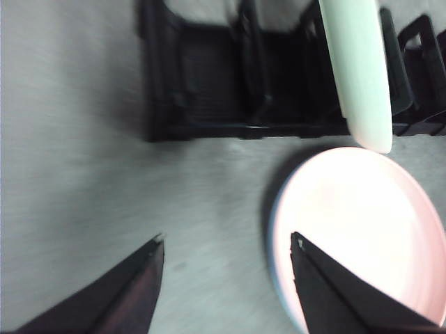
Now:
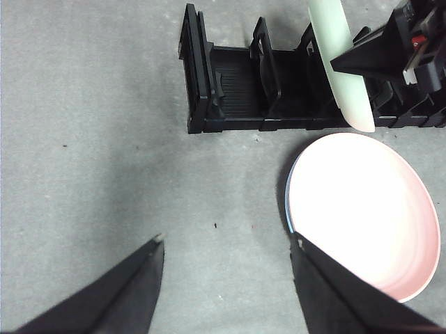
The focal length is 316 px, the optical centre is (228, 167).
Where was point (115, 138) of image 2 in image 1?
[42, 149]
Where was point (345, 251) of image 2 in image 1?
hidden
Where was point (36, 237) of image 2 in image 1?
out of view
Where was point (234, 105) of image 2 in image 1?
[209, 104]
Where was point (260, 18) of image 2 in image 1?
out of view
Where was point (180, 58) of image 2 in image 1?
[139, 36]
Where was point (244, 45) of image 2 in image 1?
[224, 20]
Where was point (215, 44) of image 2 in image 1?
[186, 18]
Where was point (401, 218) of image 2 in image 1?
[404, 250]
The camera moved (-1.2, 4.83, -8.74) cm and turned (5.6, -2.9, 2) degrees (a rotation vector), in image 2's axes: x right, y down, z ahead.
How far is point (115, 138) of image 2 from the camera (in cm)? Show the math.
Match in image 1: (42, 149)
Lens distortion: small
With the camera's turn undone = (42, 149) rotated by (-5.6, 2.9, -2) degrees = (63, 186)
Disparity in x = 63 - 115 = -52 px
Pixels from centre = 63 - 228 = -165 px
Depth = (focal length · move right - pixels from centre · move ahead) / disparity = (316 · (-1.2) - (-165) · (-8.74)) / (-52) = (-379.2 - 1442.1) / (-52) = -1821.3 / (-52) = 35.0 cm
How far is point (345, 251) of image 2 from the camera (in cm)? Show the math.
Match in image 1: hidden, so can't triangulate
Depth by eye ≈ 37.6 cm
